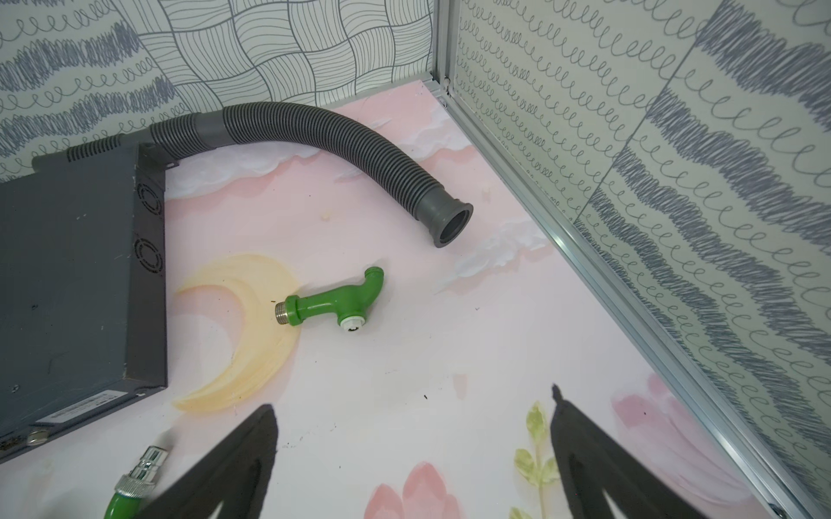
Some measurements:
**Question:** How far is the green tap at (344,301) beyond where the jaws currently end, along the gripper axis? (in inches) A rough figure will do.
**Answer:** 7 in

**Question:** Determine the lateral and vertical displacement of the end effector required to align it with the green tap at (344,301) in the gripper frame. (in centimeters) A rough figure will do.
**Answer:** left 7 cm / down 7 cm

